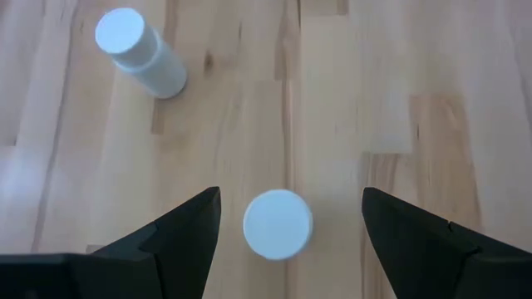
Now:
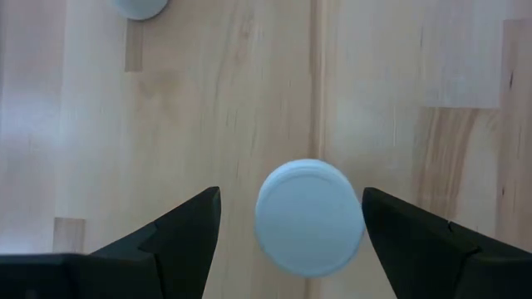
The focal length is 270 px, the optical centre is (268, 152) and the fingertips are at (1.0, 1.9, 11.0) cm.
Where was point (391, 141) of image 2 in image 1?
[341, 178]
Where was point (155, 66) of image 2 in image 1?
[173, 130]
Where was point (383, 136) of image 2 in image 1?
[336, 174]
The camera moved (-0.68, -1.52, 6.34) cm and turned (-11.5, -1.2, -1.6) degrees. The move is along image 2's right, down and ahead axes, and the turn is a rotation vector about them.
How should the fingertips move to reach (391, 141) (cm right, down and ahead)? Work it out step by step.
In image 1: (341, 178)
Lens distortion: small
With the camera's turn undone = (341, 178) rotated by (11.5, 1.2, 1.6) degrees = (347, 126)
Shift in x = 347 − 391 = -44 px
Pixels from centre = 347 − 268 = 79 px
Depth = (focal length × move right − pixels from centre × move ahead) / shift = (270 × (-0.68) − 79 × 6.34) / (-44) = (-183.6 − 500.86) / (-44) = -684.46 / (-44) = 15.6 cm
Right of the camera = (x − centre x) × depth / focal length = (391 − 268) × 15.6 / 270 = 7.1 cm
Down from the camera = (y − centre y) × depth / focal length = (141 − 152) × 15.6 / 270 = -0.6 cm
From the fingertips = (right, down, depth) − fingertips = (7.1, -0.6, 15.6) − (1.0, 1.9, 11.0) = (6.1, -2.5, 4.6) cm
Is that point where the fingertips would close? no
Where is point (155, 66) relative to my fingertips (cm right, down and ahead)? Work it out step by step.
In image 1: (173, 130)
Lens distortion: small
With the camera's turn undone = (173, 130) rotated by (11.5, 1.2, 1.6) degrees = (177, 71)
Shift in x = 177 − 155 = 22 px
Pixels from centre = 177 − 268 = -91 px
Depth = (focal length × move right − pixels from centre × move ahead) / shift = (270 × (-0.68) − (-91) × 6.34) / 22 = (-183.6 − (-576.94)) / 22 = 393.34 / 22 = 17.9 cm
Right of the camera = (x − centre x) × depth / focal length = (155 − 268) × 17.9 / 270 = -7.5 cm
Down from the camera = (y − centre y) × depth / focal length = (66 − 152) × 17.9 / 270 = -5.7 cm
From the fingertips = (right, down, depth) − fingertips = (-7.5, -5.7, 17.9) − (1.0, 1.9, 11.0) = (-8.5, -7.6, 6.9) cm
Is that point where the fingertips would close? no
